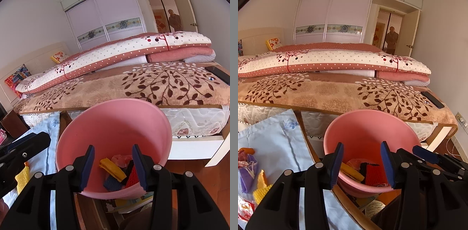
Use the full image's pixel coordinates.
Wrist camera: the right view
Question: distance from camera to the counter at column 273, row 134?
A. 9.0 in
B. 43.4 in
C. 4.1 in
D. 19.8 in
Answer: A

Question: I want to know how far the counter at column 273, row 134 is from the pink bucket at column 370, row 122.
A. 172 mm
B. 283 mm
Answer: B

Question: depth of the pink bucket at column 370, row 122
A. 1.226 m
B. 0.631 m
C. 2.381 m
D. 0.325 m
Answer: D

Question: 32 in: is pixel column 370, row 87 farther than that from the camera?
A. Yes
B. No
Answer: B

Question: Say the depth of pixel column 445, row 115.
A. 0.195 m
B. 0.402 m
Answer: B

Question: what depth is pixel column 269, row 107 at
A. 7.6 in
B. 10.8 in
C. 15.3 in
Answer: C

